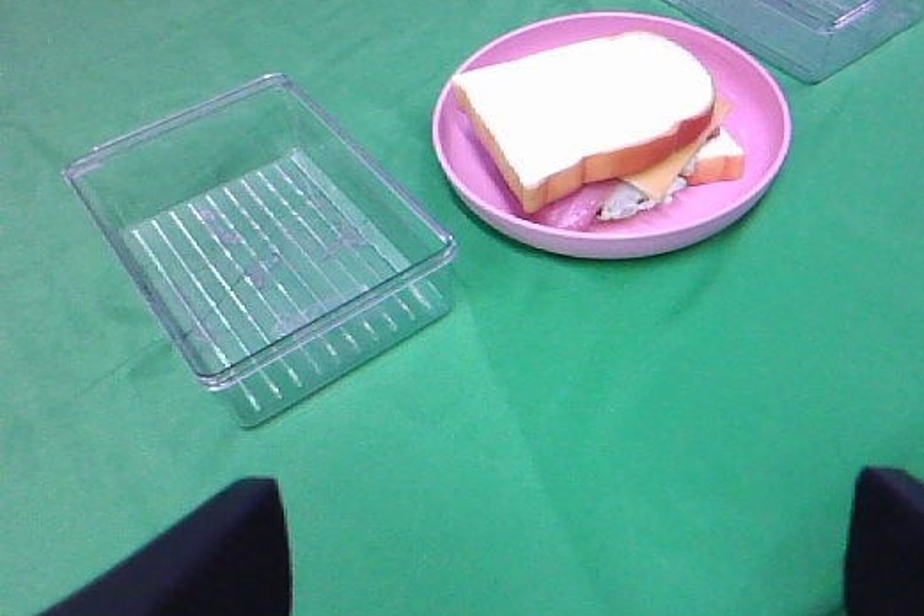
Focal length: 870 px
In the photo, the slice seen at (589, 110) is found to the right of the gripper.
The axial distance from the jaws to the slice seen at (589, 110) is 396 millimetres.
